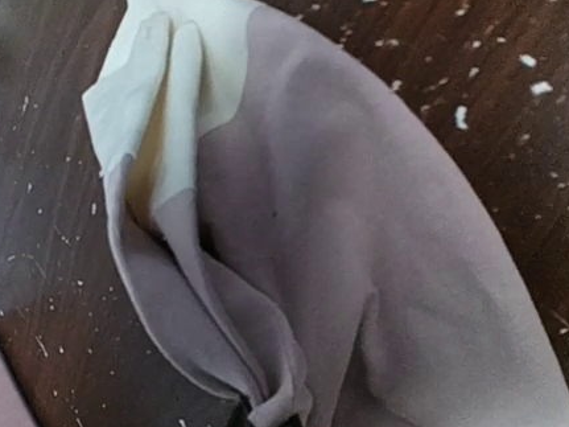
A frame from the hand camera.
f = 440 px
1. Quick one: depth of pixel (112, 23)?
7.1 in.
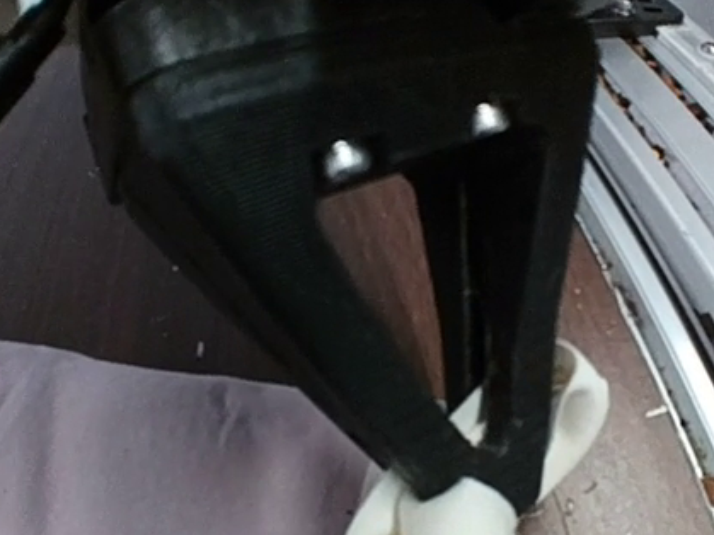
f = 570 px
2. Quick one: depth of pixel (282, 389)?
5.6 in.
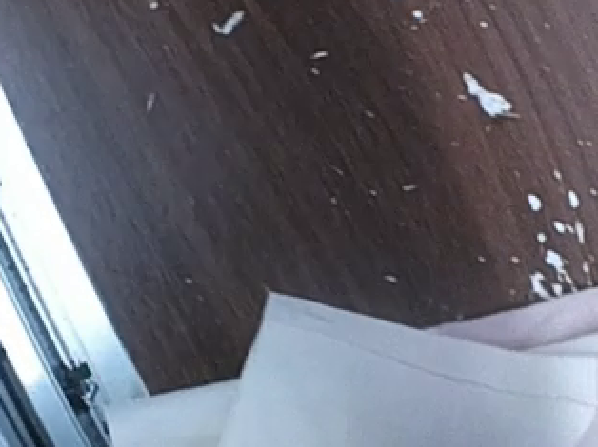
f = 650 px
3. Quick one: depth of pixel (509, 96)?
6.3 in.
